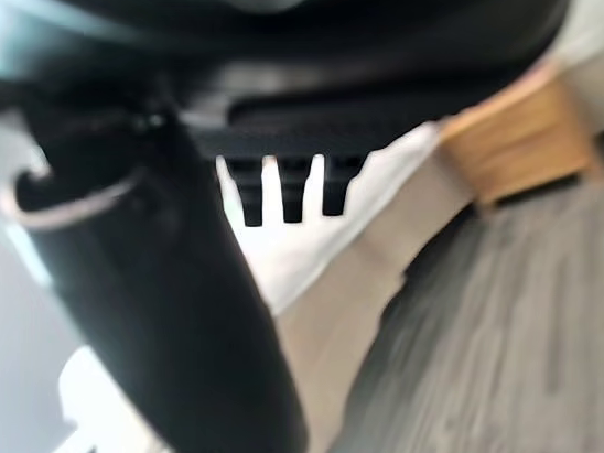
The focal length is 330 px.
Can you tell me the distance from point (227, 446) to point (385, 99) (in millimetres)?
76

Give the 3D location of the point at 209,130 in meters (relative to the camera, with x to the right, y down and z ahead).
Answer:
(-0.017, -0.017, 0.060)

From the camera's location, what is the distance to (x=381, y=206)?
1056 mm

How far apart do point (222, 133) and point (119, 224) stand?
0.03 metres

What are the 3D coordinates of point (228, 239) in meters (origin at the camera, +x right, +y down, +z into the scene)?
(-0.014, 0.003, 0.063)

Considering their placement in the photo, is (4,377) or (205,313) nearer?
(205,313)

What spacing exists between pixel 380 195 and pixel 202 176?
106.8 centimetres

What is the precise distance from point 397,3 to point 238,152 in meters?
0.04

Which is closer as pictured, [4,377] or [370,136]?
[370,136]

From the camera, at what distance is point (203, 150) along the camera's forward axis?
69 mm

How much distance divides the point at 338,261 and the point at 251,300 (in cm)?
84.7

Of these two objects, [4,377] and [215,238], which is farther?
[4,377]

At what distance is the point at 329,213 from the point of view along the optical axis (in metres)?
0.14

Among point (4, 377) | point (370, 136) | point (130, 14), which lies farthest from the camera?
point (4, 377)

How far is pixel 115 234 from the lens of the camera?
0.05 metres

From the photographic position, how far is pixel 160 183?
53mm

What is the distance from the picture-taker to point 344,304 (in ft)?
2.92

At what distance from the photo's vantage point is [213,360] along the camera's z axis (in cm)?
6.2

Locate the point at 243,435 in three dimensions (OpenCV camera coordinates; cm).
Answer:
(-1.2, 4.4, 7.0)

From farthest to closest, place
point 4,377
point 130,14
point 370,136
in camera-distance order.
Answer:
1. point 4,377
2. point 370,136
3. point 130,14

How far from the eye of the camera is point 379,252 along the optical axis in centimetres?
100.7

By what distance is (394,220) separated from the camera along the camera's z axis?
3.546ft
